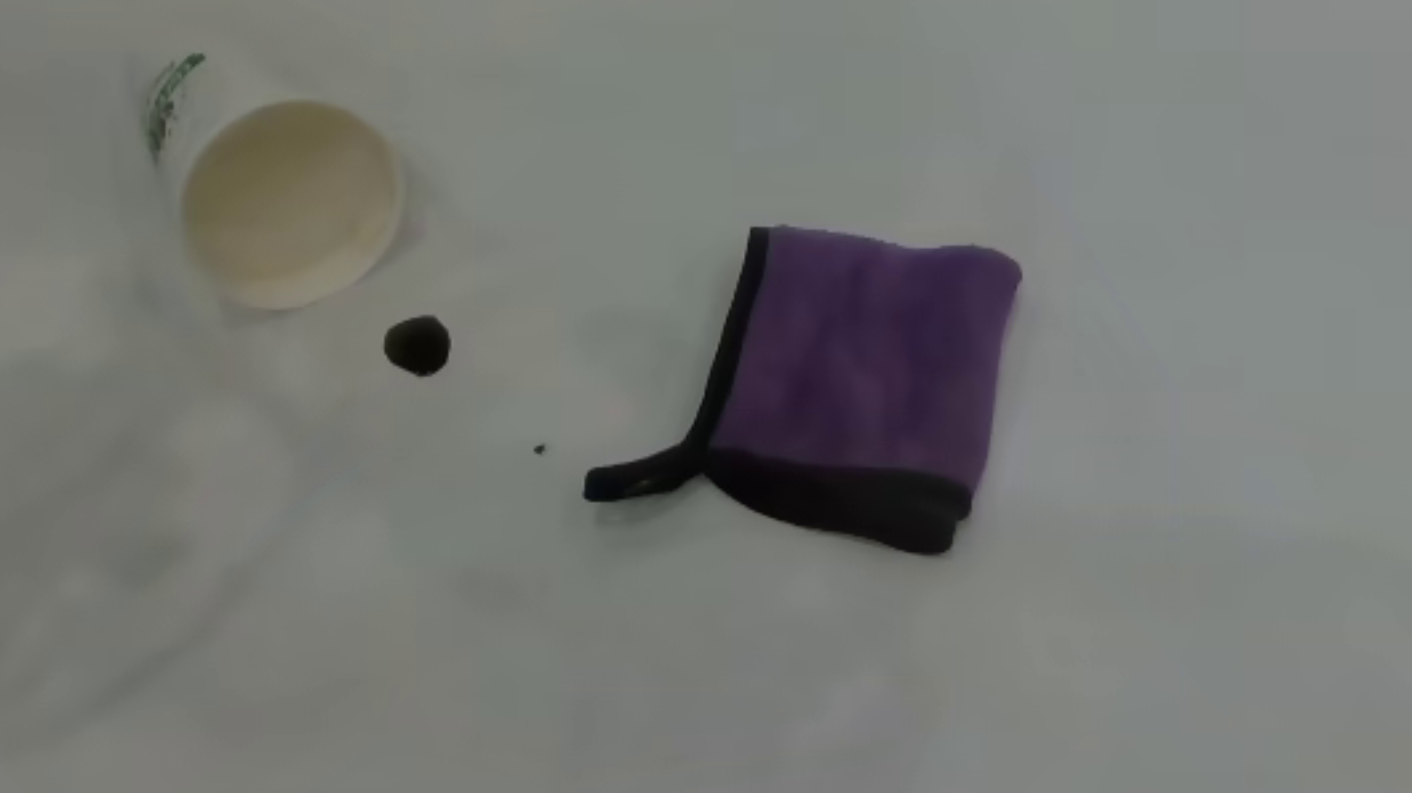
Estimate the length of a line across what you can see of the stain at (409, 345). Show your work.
Actual size ≈ 2.7 cm
Opposite edges: (383, 345), (449, 345)
Size in pixels = 449 − 383 = 66 px
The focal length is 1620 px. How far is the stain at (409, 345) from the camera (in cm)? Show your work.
Distance from the camera = focal length × actual size / size in pixels = 1620 × 2.7 / 66 = 66.3 cm
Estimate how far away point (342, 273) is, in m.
0.660
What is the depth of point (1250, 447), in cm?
57.2
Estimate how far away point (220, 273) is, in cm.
64.9
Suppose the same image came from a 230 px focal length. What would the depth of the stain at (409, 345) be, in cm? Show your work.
Distance from the camera = focal length × actual size / size in pixels = 230 × 2.7 / 66 = 9.4 cm
